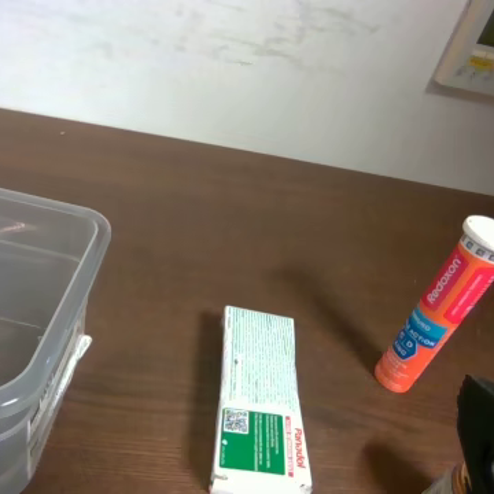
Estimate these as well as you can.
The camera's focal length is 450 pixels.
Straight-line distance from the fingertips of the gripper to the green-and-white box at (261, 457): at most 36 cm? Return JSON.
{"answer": true}
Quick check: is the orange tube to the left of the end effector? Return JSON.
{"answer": false}
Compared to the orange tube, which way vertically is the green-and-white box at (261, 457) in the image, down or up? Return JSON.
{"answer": "down"}
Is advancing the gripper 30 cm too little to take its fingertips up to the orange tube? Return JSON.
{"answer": false}
